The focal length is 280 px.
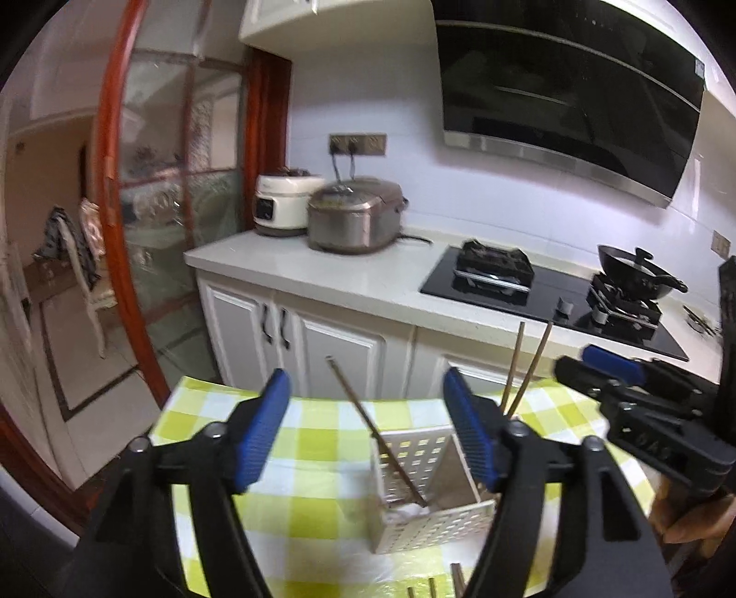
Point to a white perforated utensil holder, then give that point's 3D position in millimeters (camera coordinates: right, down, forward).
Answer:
(428, 479), at (68, 194, 265)

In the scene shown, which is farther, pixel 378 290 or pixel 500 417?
pixel 378 290

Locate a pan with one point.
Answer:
[640, 272]

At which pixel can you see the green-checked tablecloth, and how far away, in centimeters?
[322, 442], 36.4 centimeters

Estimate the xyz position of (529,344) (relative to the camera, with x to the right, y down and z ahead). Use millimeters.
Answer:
(310, 79, 475)

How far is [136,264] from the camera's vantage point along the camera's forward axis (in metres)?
0.755

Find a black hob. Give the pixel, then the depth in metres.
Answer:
(529, 285), 0.651 metres

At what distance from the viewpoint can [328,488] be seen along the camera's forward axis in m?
0.297

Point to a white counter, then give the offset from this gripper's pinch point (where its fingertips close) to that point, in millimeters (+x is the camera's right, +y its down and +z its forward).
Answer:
(322, 276), offset (-105, -97, 539)

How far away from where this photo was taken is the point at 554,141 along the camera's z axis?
0.639 m

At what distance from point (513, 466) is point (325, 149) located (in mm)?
1270

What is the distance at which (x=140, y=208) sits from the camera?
0.711m

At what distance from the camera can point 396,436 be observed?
22.1 cm

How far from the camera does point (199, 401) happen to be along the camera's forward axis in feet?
1.299

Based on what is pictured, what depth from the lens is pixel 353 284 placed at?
25.17 inches

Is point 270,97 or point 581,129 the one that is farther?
point 270,97

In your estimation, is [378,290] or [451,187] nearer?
[378,290]

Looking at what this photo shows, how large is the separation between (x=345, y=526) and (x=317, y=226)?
2.457 feet

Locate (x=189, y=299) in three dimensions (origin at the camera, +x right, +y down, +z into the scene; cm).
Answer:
(-76.3, -1.4, 105.0)

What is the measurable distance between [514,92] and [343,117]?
69.9cm

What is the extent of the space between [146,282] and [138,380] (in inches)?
36.51

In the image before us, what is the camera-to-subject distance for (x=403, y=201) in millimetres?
907
